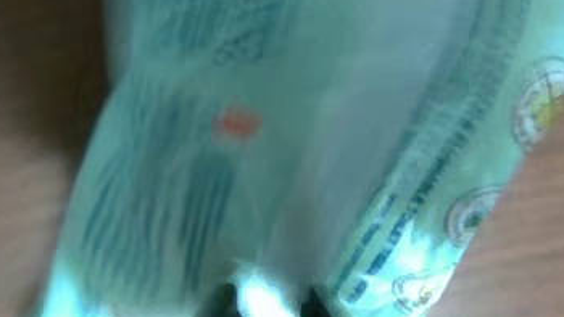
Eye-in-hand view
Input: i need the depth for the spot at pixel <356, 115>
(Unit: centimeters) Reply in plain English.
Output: In camera coordinates, the spot at pixel <356, 115> has a depth of 11 centimeters.
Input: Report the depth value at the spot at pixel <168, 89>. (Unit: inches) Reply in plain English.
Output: From the viewpoint of this photo, the spot at pixel <168, 89> is 4 inches away.
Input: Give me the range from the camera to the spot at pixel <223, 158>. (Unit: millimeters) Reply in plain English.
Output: The range from the camera to the spot at pixel <223, 158> is 113 millimeters.
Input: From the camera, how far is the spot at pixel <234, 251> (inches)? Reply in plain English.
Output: From the viewpoint of this photo, the spot at pixel <234, 251> is 5 inches away.
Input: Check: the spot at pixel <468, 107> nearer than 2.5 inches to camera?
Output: no
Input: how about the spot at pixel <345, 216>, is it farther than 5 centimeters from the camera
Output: yes
